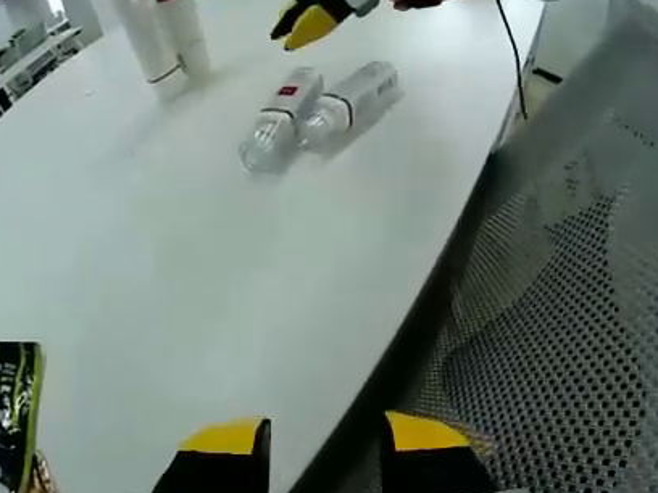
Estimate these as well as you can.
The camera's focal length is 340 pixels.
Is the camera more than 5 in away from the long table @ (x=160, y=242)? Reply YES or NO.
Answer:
YES
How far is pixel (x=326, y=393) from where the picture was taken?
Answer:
15.1 cm
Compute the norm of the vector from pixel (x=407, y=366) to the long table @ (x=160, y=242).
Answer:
17.7 cm
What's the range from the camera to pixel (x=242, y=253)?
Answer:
20.2 cm
